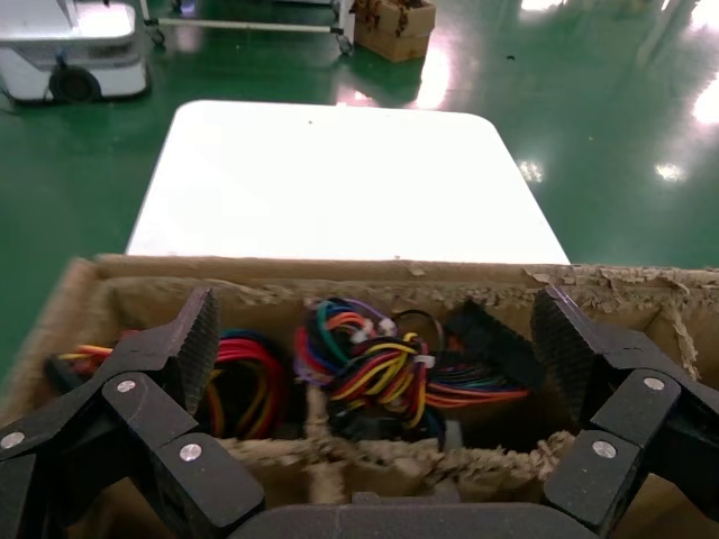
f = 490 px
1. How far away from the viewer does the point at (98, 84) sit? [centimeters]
219 cm.
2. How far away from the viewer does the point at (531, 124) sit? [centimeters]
241 cm.
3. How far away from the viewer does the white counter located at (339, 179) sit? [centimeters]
75 cm.
